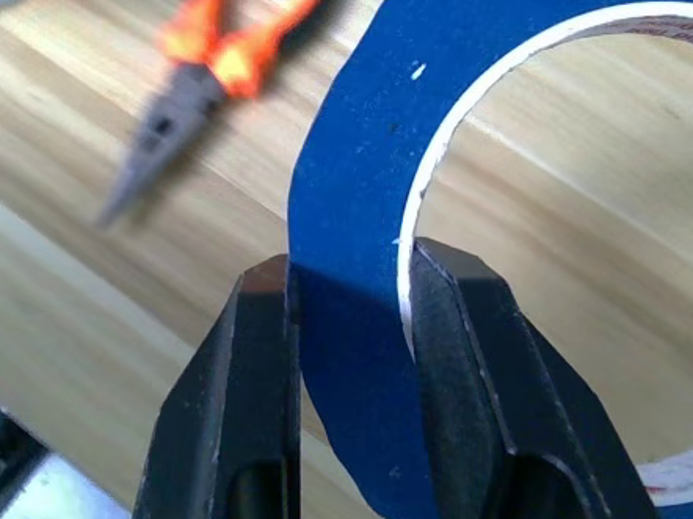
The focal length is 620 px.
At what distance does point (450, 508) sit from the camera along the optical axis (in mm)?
75

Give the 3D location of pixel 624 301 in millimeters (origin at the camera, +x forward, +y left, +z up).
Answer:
(237, -102, -15)

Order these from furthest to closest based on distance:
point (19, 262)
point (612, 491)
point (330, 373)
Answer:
point (19, 262)
point (330, 373)
point (612, 491)

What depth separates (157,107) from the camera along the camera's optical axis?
22.7cm

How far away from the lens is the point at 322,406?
0.100 meters

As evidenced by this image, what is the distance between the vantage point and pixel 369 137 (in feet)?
0.328

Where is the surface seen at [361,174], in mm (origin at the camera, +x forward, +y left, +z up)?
(100, -2, 14)

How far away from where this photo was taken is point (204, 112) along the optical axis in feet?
0.757

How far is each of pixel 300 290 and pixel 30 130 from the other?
0.633 ft

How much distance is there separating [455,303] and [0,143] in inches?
8.85

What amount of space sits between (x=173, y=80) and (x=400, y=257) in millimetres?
166

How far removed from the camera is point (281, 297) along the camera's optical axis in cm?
8.0

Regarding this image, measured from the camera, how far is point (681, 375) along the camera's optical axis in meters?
0.232

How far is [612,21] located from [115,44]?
0.210 m

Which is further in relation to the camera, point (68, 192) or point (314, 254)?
point (68, 192)

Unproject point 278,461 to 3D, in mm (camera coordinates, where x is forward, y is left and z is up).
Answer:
(60, 7, -19)

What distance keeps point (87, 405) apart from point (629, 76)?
252 mm

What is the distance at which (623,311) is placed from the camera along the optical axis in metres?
0.236

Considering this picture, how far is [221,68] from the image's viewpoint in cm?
23.0

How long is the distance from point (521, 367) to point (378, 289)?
0.033 m

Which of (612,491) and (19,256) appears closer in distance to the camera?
(612,491)

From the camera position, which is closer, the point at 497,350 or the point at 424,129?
the point at 497,350

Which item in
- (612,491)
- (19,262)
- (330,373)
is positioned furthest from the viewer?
(19,262)
